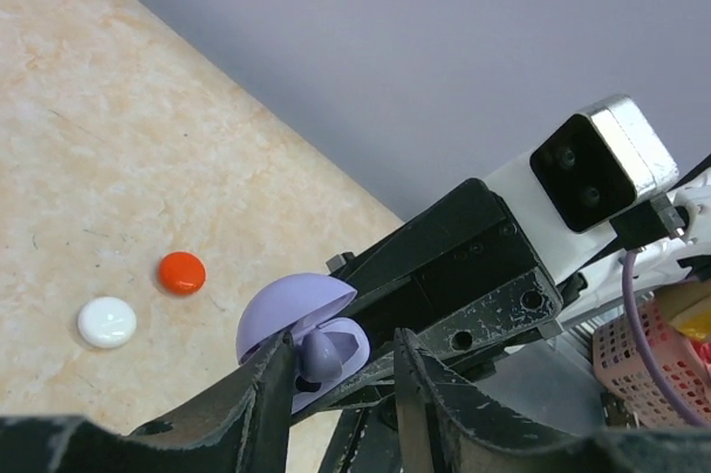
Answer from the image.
Is the tool tip left of the lilac charging case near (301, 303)?
No.
I need to line up with the small earbud. How far sideways (millimeters)? Answer in a sentence.
I need to move sideways to line up with the small earbud, and the move is 8 mm left.
How far ahead of your fingertips is the lilac charging case, counting only the way the gripper faces (millimeters)? Answer in a sentence.
The forward offset of the lilac charging case from the gripper's fingertips along the gripper's pointing direction is 5 mm.
